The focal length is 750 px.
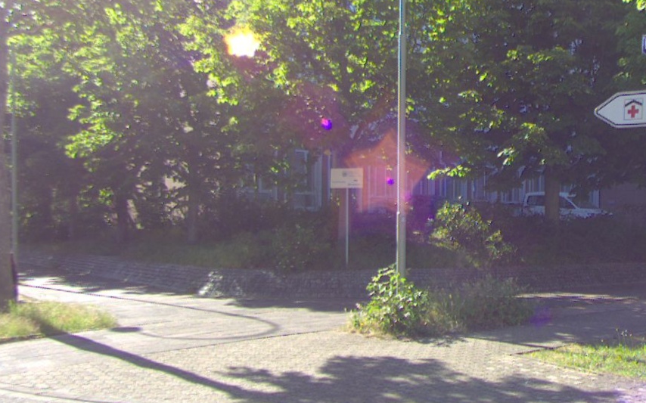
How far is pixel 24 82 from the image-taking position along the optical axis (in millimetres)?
24860

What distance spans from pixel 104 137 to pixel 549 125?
37.4 feet

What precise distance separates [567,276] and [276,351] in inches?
404

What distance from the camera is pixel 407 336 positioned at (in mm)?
9736

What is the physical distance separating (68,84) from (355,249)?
1191 centimetres

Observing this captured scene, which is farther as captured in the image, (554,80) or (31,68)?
(31,68)

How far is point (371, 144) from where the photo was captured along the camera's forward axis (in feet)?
48.7

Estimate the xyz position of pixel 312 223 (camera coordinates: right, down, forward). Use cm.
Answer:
(-21, 49, 1795)

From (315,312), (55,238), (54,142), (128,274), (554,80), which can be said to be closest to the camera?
(315,312)

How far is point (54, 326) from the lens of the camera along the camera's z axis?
1165 cm

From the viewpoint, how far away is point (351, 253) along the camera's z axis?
16.6 m

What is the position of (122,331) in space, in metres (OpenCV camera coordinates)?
(-2.77, 1.78, 11.20)

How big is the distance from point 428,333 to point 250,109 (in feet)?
26.1

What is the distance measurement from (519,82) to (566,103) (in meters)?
1.57

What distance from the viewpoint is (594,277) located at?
1762 cm

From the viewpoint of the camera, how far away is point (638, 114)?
6.99 meters

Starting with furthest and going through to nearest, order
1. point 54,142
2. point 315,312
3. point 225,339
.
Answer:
point 54,142 → point 315,312 → point 225,339

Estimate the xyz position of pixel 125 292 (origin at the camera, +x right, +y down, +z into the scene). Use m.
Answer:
(-4.30, 1.98, 17.73)

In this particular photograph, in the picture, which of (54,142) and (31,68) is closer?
(54,142)

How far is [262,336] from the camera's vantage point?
1033cm

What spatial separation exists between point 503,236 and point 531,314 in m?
7.72

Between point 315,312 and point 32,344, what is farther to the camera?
point 315,312

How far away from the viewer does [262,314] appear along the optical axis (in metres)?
12.7
